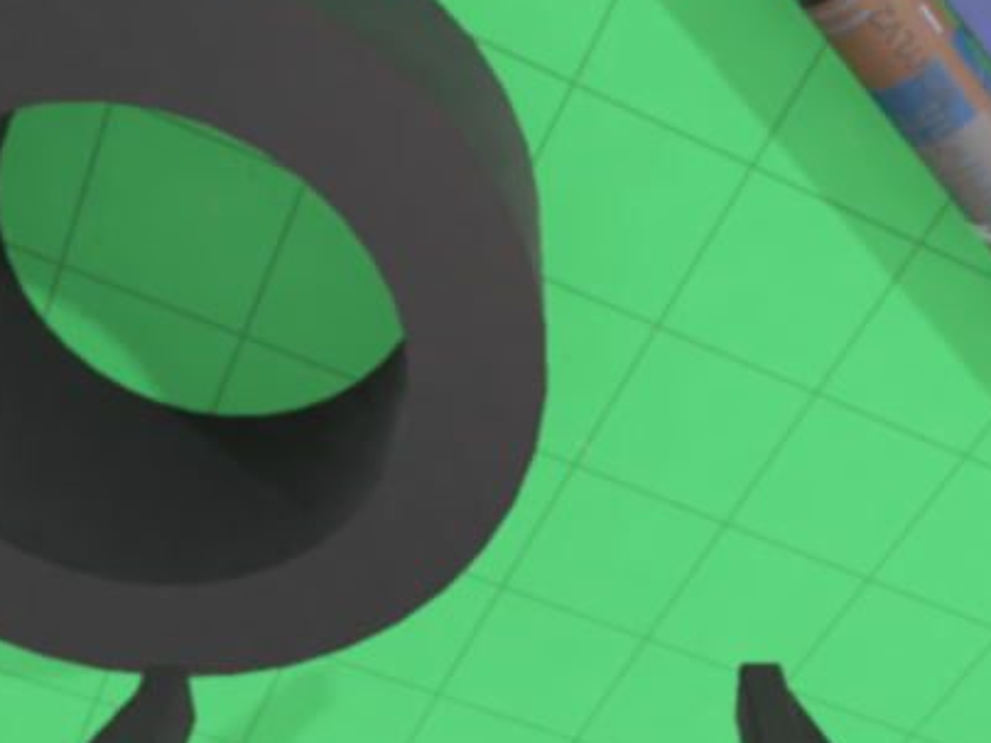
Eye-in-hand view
In its own frame, the gripper should go toward the surface at 918,344 by 8.1 cm right and 1.5 cm up.
The gripper's vertical error to the marker, expressed in its own frame, is 5.8 cm up.
In the gripper's forward direction, the gap from the tips to the roll of tape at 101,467 measures 4.7 cm.
From the wrist cam's viewpoint, getting the tool on the surface at 40,204 means going up.
